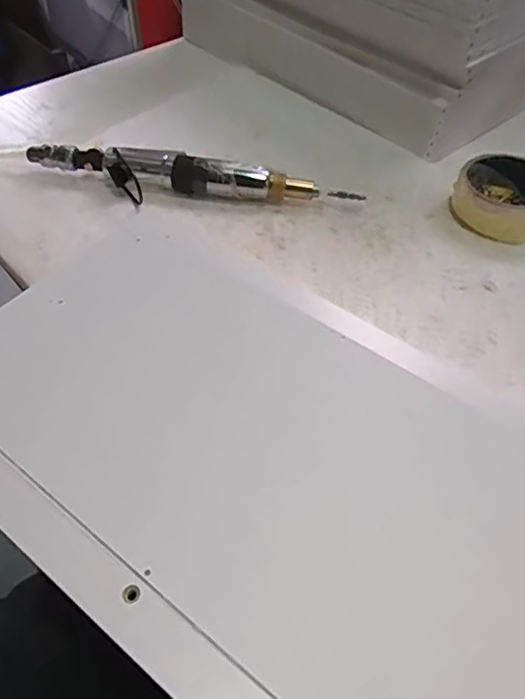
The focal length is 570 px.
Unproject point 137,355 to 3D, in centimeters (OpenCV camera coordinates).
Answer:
(-9.5, 0.4, 43.4)

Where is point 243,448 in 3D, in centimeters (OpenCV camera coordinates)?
(-1.4, 7.3, 42.6)

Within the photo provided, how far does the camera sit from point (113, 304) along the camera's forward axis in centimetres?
43.0

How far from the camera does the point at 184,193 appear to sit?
1.737ft

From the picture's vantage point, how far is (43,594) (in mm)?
443

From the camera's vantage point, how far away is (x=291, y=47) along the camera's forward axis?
2.625 ft

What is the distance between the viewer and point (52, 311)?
0.415 meters

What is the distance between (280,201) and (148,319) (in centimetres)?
18.2

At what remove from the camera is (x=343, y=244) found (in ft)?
1.639

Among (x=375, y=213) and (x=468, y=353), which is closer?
(x=468, y=353)

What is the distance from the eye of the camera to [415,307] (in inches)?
17.70

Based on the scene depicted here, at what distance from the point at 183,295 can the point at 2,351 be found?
138mm

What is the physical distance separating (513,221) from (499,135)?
226 mm

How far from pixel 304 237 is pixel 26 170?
286mm

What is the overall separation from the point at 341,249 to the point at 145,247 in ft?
0.552

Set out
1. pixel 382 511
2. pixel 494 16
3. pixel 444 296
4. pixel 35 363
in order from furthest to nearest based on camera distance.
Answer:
pixel 494 16, pixel 444 296, pixel 35 363, pixel 382 511

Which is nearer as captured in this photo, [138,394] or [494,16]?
[138,394]

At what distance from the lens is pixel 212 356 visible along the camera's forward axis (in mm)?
437

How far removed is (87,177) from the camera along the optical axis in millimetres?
542

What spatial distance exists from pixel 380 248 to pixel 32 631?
0.403m

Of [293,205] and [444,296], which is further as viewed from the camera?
[293,205]

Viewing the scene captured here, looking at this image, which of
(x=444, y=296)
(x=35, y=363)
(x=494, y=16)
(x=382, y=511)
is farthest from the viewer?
(x=494, y=16)

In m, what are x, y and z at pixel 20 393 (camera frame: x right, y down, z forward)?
(-0.176, 0.032, 0.415)
